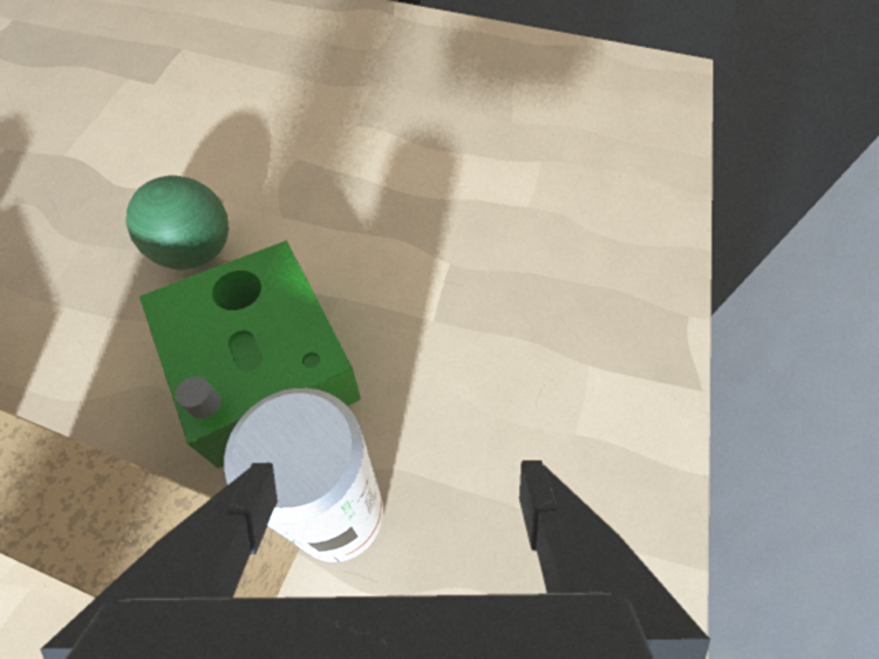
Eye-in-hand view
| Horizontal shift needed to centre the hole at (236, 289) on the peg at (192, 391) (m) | 0.077 |
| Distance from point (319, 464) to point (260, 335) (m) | 0.145 |
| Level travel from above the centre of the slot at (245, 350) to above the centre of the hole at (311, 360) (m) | 0.040 |
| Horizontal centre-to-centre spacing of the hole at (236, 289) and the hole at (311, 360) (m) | 0.072 |
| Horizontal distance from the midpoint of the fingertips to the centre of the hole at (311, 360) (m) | 0.118 |
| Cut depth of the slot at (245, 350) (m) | 0.005 |
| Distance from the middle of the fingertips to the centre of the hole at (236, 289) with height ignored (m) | 0.188 |
